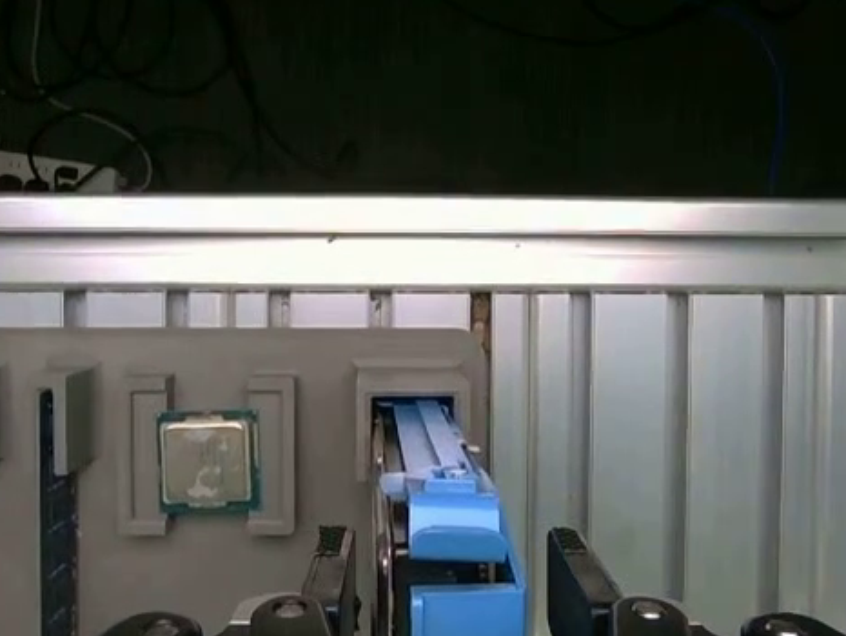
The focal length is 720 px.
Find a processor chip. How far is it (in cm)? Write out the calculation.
Position in the image: (207, 460)
Edges: (206, 413), (209, 511)
Size in the image = sqrt((209 - 206)**2 + (511 - 413)**2) = 98 px
True size ~ 3.6 cm
Depth = focal length * true size / size in the image = 720 * 3.6 / 98 = 26.4 cm
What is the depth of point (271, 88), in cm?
110.3
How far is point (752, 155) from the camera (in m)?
1.130
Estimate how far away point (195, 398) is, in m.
0.270
